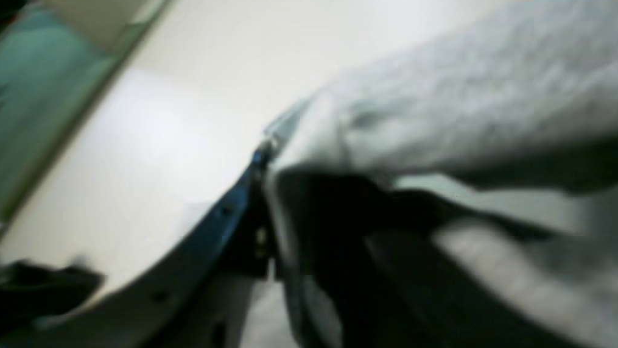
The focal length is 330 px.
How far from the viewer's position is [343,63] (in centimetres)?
38.4

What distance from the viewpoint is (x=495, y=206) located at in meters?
0.230

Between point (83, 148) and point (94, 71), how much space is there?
215 millimetres

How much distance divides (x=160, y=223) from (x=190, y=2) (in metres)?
0.454

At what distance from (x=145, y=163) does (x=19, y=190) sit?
1.015 feet

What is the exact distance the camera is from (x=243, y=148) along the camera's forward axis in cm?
38.7

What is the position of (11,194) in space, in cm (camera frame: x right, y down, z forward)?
(-53.0, 3.6, 57.6)

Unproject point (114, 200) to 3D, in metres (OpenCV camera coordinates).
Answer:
(-0.265, 0.036, 0.446)

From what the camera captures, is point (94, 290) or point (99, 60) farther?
point (99, 60)

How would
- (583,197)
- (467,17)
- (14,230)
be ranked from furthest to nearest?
(14,230)
(467,17)
(583,197)

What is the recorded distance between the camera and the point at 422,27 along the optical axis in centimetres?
35.9

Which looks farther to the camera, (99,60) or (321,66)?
(99,60)

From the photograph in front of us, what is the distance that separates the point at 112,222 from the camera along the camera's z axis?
0.426m

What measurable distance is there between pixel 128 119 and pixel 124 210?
0.175m

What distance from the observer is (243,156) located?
38.1 cm

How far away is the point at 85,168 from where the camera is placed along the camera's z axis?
0.517 metres

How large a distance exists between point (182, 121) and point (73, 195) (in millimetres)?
210

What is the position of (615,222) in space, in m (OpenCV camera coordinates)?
(0.194, 0.031, 0.212)

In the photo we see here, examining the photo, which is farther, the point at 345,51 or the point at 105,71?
the point at 105,71

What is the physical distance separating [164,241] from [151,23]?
50.0cm

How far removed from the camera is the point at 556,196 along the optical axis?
0.752 feet

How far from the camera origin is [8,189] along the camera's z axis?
585mm

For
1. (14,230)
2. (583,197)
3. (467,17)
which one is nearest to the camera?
(583,197)
